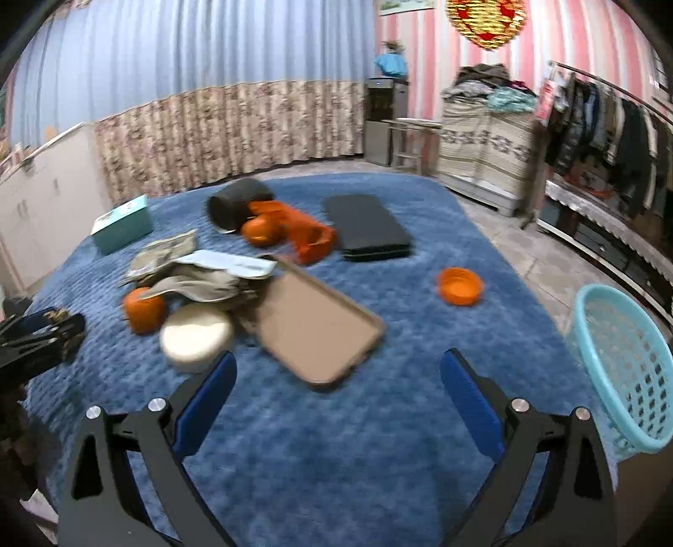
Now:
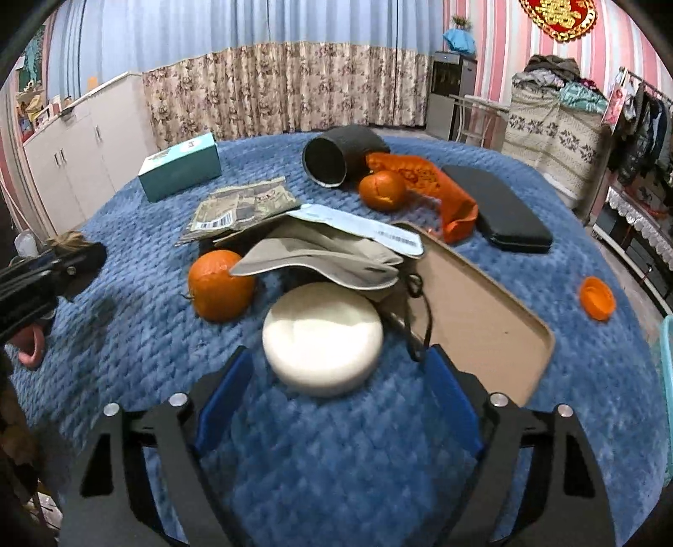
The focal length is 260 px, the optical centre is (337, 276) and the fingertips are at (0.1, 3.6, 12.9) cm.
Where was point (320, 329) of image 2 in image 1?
[191, 330]
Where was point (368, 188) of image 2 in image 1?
[247, 231]
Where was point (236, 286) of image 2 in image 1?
[149, 309]
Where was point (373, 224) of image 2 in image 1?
[237, 259]
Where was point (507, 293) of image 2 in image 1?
[337, 295]
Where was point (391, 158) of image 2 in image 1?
[264, 204]
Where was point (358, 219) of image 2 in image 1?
[228, 257]
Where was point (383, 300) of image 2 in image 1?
[235, 309]
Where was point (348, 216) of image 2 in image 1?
[221, 255]
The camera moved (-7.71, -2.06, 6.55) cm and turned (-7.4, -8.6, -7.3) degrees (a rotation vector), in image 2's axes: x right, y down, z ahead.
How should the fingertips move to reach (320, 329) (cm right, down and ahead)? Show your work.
Match in image 1: (191, 330)
Lens distortion: too large to triangulate
Depth by eye ≈ 12.0 cm
Right of the camera = (x − centre x) × depth ÷ focal length = (320 − 337) × 12.0 ÷ 260 = -0.8 cm
Down from the camera = (y − centre y) × depth ÷ focal length = (329 − 276) × 12.0 ÷ 260 = 2.4 cm
Offset = (right, down, depth) − fingertips = (-0.8, 2.4, 12.0) − (0.1, 3.6, 12.9) = (-0.9, -1.2, -0.9) cm
Is that point where the fingertips would close? maybe
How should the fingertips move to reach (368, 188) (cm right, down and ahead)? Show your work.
Match in image 1: (247, 231)
Lens distortion: too large to triangulate
Depth by eye ≈ 21.6 cm
Right of the camera ≈ 2.7 cm
Down from the camera ≈ -7.6 cm
Offset = (right, down, depth) − fingertips = (2.7, -7.6, 21.6) − (0.1, 3.6, 12.9) = (2.6, -11.2, 8.7) cm
Is that point where the fingertips would close? no
